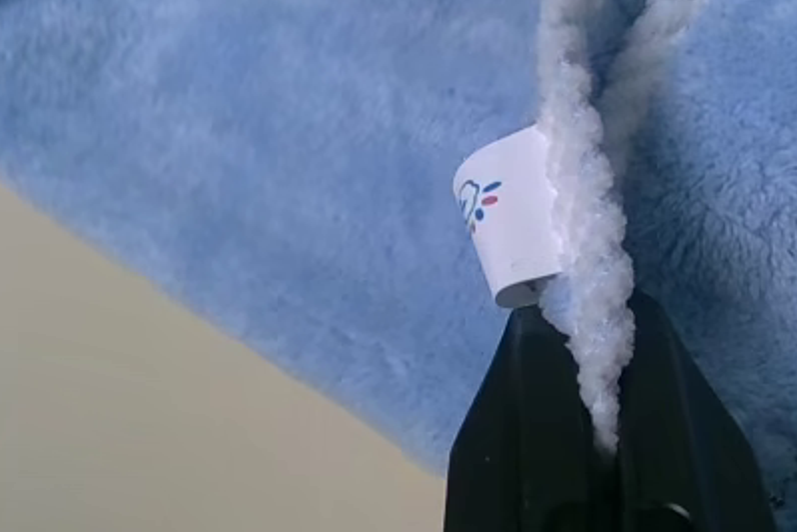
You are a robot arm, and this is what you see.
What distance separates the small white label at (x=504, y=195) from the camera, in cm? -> Depth: 13.3 cm.
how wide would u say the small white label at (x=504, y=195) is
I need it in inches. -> Something like 0.6 in.
